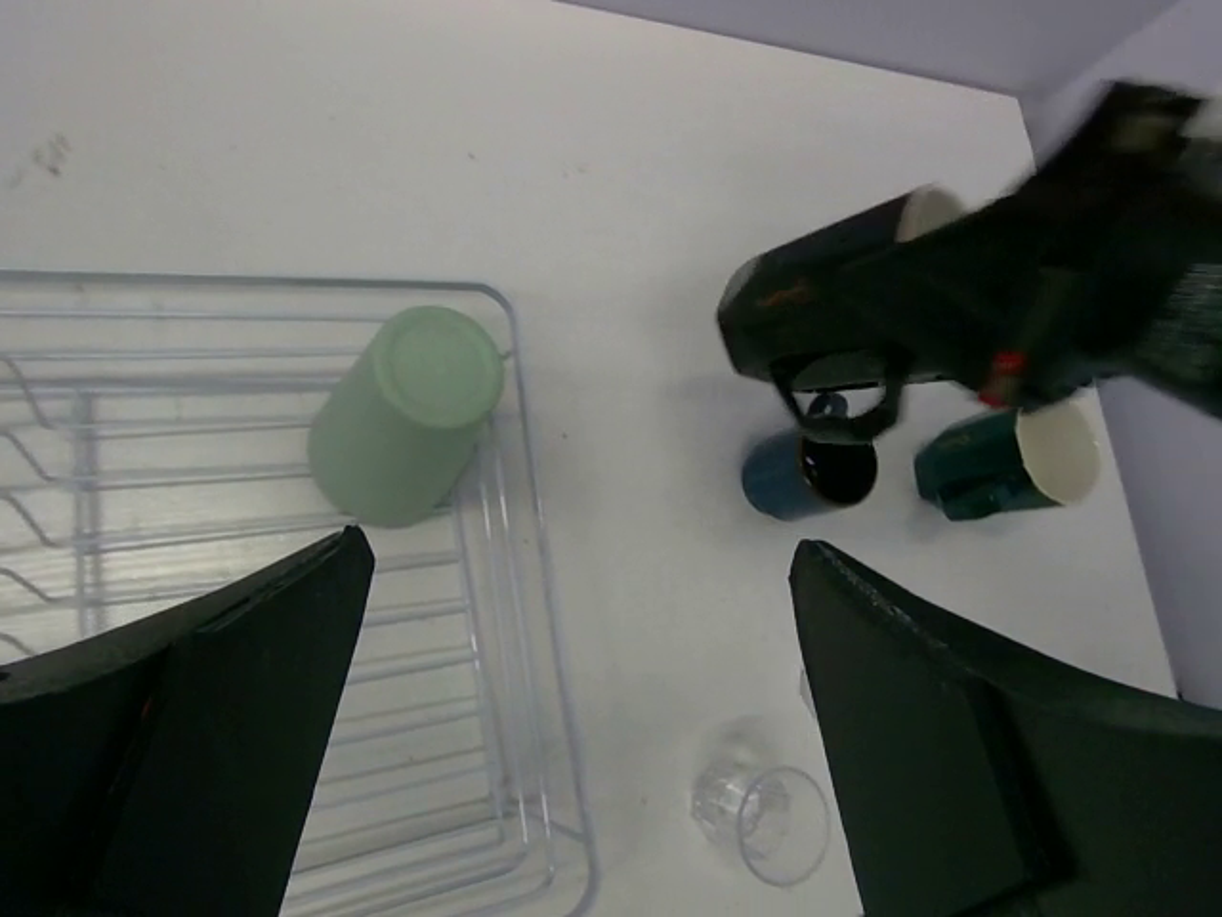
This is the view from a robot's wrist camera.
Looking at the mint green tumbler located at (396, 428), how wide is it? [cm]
Maybe 7.0 centimetres.
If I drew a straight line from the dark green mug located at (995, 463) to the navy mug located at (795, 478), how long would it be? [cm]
The distance is about 16.1 centimetres.
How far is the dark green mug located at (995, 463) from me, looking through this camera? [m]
I'd estimate 0.525 metres.
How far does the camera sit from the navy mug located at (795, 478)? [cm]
I'd estimate 47.8 centimetres.
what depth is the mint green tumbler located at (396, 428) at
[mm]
It's roughly 329 millimetres from the lens.
